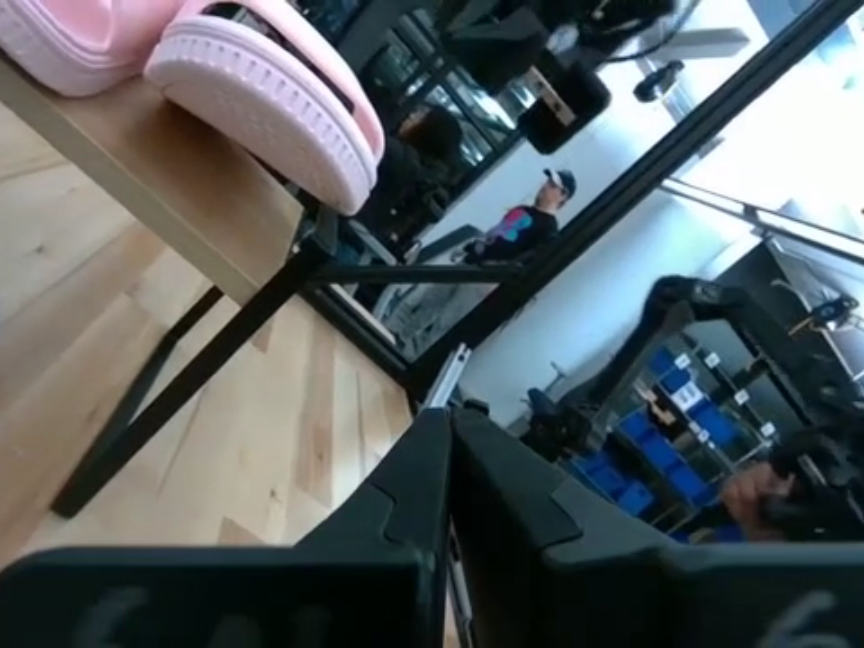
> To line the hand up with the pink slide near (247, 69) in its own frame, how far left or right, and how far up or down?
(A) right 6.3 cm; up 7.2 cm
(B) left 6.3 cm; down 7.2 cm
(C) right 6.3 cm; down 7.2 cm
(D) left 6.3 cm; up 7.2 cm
(D)
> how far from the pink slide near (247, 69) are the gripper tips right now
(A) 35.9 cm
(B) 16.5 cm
(B)
